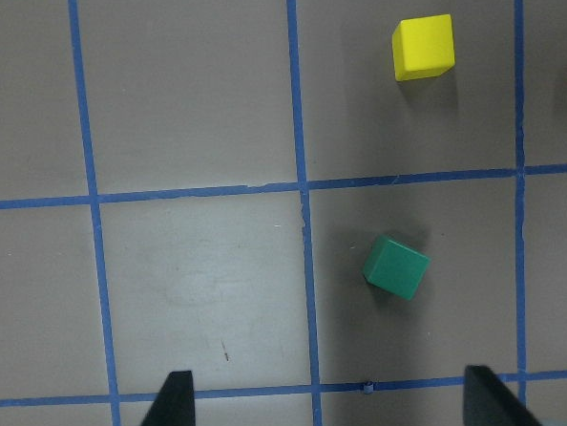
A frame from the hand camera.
Input: Not the pixel distance, the real one: how far is the point at (86, 421) from the point at (185, 336)?
1: 0.163 metres
2: 0.238 metres
Output: 1: 0.163 metres
Input: Please report the distance between the lens and the point at (166, 34).
1: 0.703 metres
2: 0.488 metres
Output: 2: 0.488 metres
Input: Work out how far the point at (213, 224) is from the point at (440, 212).
1: 0.491 metres
2: 0.256 metres
3: 0.941 metres
4: 1.804 metres
Output: 2: 0.256 metres
Input: What's the z-distance of the point at (440, 212) from the camera?
1: 0.493 metres
2: 0.280 metres
Output: 1: 0.493 metres
Input: How far is the point at (166, 34) from the point at (25, 229)?
1: 1.323 metres
2: 0.274 metres
3: 0.602 metres
4: 0.125 metres
Output: 2: 0.274 metres
Input: what is distance of the point at (185, 336) to the camera
1: 0.781 metres
2: 0.519 metres
Output: 2: 0.519 metres
Input: What distance is the point at (389, 425) from the camera at?
1: 1.001 metres
2: 0.518 metres
Output: 2: 0.518 metres
Input: camera to the point at (213, 224) distance pls
1: 0.351 metres
2: 0.243 metres
3: 0.505 metres
Output: 3: 0.505 metres
